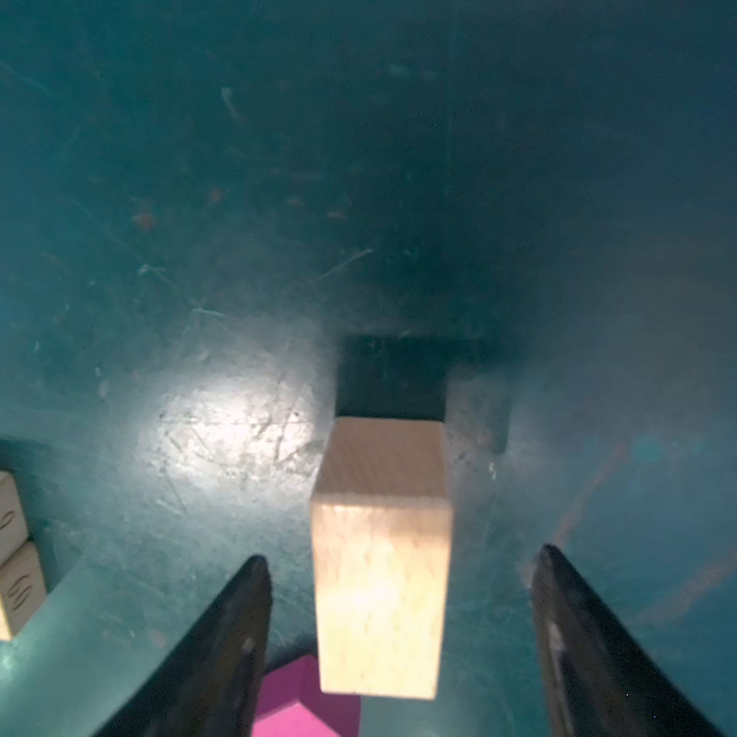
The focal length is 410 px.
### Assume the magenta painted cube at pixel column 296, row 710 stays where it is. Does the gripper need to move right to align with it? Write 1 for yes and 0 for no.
0

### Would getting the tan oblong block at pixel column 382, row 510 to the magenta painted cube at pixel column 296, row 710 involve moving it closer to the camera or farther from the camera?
farther

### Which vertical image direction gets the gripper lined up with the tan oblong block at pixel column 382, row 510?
up

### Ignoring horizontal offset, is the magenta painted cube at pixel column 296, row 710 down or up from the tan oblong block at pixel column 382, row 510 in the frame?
down

